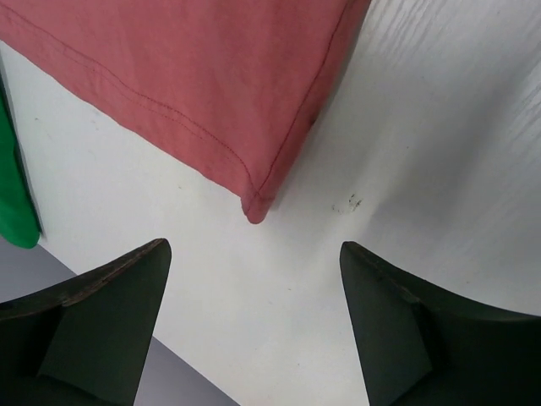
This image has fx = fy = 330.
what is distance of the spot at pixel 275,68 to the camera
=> 0.147 m
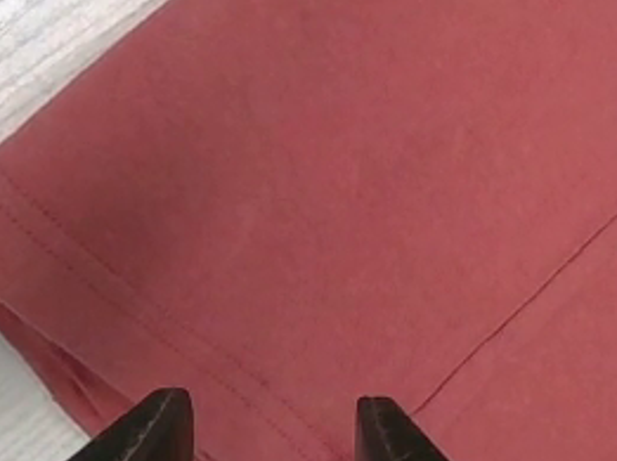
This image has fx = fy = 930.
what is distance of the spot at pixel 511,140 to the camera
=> 0.254 m
